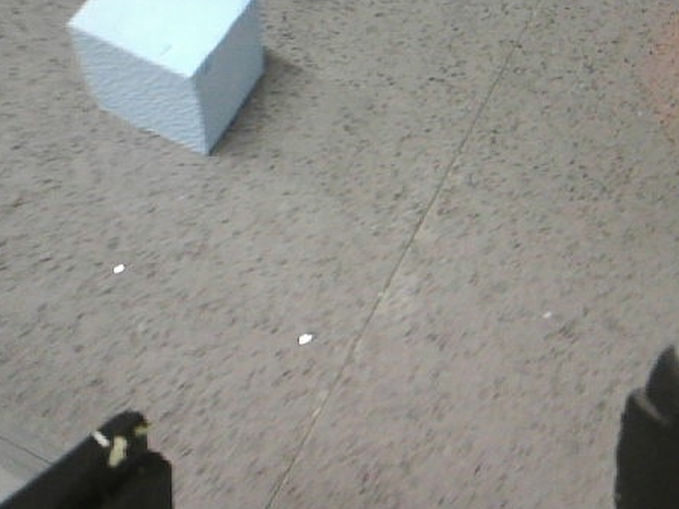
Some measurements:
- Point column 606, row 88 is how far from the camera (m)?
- 0.41 m.
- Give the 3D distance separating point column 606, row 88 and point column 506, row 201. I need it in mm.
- 99 mm.
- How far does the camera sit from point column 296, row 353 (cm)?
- 33 cm.
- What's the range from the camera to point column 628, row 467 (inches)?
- 4 in.
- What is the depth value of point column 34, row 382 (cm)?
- 31 cm.
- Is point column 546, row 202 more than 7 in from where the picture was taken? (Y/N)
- Y.
